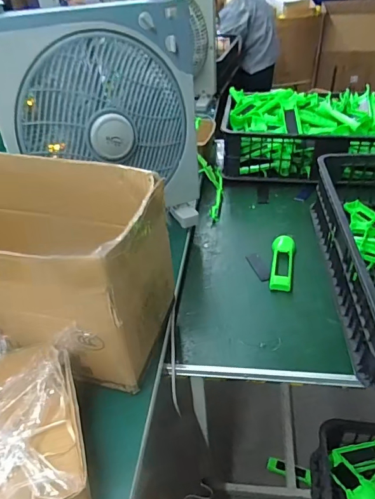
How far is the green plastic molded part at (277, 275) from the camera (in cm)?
83.4
